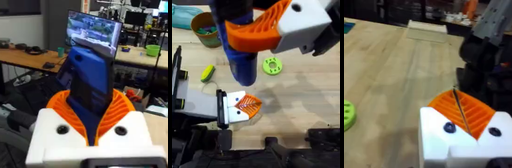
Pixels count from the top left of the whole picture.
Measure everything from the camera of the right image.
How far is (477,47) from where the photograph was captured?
0.414 m

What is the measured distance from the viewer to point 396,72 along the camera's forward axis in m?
0.533

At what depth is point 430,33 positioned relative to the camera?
2.781 ft

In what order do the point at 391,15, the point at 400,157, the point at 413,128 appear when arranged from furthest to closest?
the point at 391,15
the point at 413,128
the point at 400,157

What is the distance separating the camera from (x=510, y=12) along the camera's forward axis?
15.31 inches

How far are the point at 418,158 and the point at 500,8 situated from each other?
0.353m

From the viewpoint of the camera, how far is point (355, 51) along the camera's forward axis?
0.609m

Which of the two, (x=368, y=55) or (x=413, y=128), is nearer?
(x=413, y=128)

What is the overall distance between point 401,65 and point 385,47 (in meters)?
0.158

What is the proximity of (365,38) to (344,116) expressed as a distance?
1.596ft

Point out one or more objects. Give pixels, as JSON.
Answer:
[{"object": "blue screw", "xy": [448, 128]}]

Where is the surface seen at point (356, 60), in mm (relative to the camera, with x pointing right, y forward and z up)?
(-241, 555, 80)

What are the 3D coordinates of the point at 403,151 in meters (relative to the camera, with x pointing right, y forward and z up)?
(-0.046, 0.308, -0.125)

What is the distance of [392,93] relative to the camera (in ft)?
1.458

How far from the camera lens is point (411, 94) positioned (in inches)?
17.83

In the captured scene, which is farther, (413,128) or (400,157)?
(413,128)

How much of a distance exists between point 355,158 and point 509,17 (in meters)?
0.426

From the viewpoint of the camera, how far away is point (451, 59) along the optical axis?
2.218 ft
